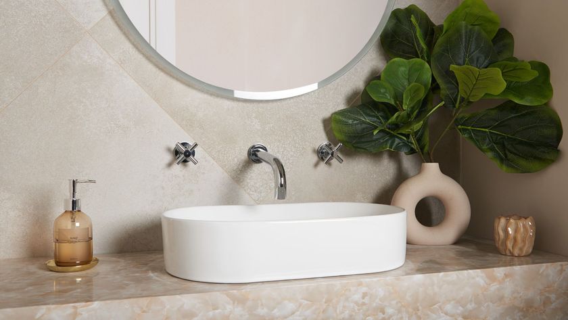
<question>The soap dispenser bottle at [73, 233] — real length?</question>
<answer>approx. 0.18 meters</answer>
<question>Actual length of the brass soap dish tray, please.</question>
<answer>approx. 0.11 meters</answer>
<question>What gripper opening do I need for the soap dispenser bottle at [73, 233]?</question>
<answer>approx. 0.08 meters</answer>
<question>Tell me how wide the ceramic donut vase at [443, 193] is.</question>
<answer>approx. 0.21 meters</answer>
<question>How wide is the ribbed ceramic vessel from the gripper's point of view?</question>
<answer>approx. 0.10 meters</answer>
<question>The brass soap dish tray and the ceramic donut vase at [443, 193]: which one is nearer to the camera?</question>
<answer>the brass soap dish tray</answer>
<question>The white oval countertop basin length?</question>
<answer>approx. 0.48 meters</answer>
